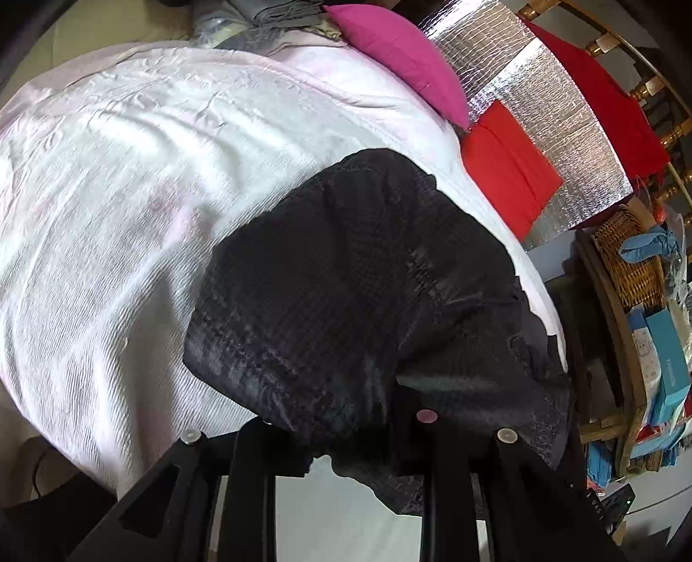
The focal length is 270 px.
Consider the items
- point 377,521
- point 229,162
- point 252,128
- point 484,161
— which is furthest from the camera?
point 484,161

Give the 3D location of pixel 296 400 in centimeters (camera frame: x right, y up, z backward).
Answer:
(-1.5, -3.6, -7.5)

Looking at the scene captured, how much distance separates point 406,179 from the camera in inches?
7.84

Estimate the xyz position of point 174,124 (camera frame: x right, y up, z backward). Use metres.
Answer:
(-0.154, 0.145, -0.176)

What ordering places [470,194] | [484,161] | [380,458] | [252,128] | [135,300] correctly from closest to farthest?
1. [380,458]
2. [135,300]
3. [252,128]
4. [470,194]
5. [484,161]

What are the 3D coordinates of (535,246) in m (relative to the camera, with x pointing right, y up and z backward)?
(0.828, 0.163, -0.957)

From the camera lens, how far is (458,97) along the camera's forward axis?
42.2 centimetres

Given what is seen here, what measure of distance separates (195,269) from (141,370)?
65mm

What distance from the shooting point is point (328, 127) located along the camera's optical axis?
12.27 inches

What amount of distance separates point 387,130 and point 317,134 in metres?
0.23

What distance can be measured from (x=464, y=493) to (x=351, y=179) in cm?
16.5

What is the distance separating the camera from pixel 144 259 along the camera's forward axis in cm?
12.0

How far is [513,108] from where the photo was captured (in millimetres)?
673

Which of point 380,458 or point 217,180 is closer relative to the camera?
point 380,458

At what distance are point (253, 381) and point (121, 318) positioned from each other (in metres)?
0.09

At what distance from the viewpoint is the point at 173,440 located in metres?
0.09

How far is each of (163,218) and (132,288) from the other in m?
0.05

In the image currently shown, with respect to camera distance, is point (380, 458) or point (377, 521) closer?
point (380, 458)

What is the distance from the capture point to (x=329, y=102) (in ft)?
1.25

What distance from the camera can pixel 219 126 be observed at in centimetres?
20.3

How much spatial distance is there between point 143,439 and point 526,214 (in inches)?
39.75

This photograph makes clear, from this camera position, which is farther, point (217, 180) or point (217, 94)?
point (217, 94)

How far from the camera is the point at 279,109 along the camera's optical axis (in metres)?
0.27
